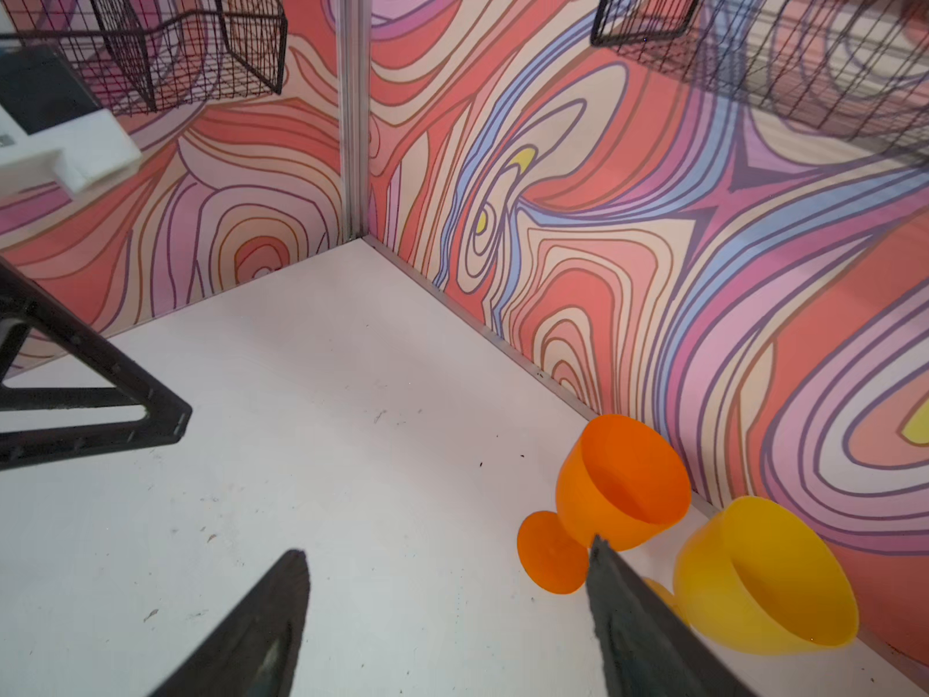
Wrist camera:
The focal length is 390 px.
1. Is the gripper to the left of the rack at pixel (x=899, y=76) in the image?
Yes
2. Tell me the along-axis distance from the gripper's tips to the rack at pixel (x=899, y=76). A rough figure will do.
Roughly 26 cm
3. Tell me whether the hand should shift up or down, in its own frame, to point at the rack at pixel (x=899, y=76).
Up
